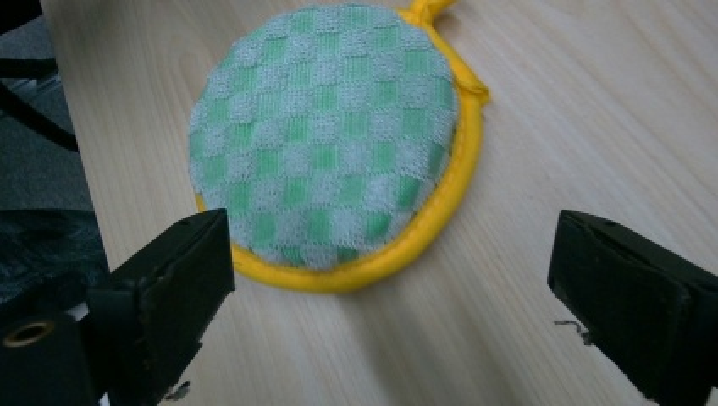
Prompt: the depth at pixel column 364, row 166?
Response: I'd estimate 12.5 centimeters.

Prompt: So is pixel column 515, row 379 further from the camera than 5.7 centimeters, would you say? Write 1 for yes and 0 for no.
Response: 1

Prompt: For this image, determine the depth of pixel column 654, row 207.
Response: Approximately 13.2 centimeters.

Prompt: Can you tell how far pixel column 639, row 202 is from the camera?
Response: I'd say 13.3 centimeters.

